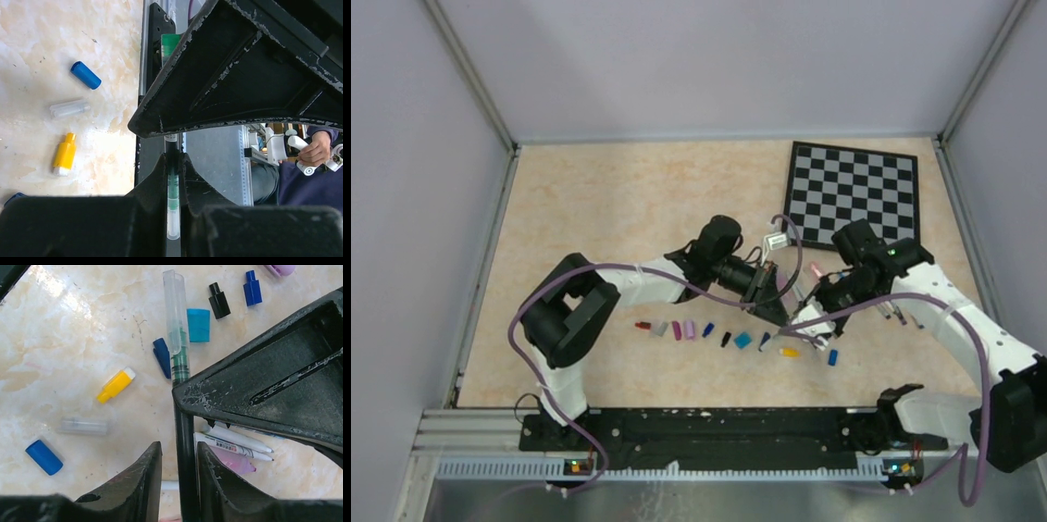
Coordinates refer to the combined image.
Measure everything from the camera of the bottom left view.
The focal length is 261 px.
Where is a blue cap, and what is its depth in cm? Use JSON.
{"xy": [44, 457], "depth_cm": 22.3}
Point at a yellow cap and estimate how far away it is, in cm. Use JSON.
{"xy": [116, 385], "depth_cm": 23.5}
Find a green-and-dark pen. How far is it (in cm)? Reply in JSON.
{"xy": [186, 445], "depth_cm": 13.0}
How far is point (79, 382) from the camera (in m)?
0.233
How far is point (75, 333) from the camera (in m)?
0.223
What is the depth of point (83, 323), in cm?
22.4
